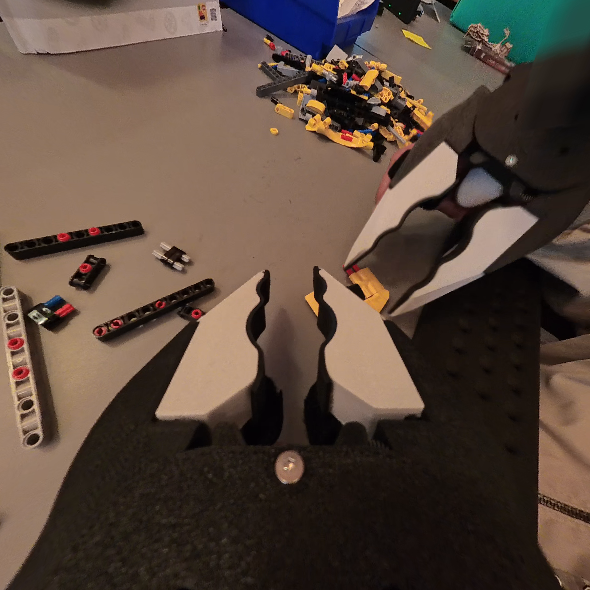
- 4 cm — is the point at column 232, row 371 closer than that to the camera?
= no
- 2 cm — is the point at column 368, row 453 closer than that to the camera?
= no
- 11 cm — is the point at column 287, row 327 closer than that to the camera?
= no
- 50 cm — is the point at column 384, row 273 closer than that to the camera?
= yes
